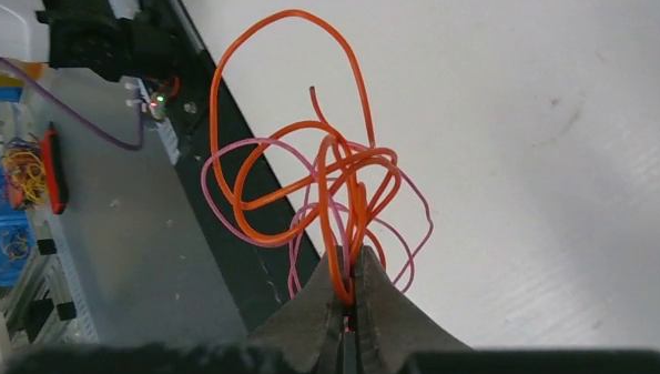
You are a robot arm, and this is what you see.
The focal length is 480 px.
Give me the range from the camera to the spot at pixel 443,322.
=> 0.354 meters.
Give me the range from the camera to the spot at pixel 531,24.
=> 0.309 meters.
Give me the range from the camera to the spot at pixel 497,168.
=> 0.325 meters.
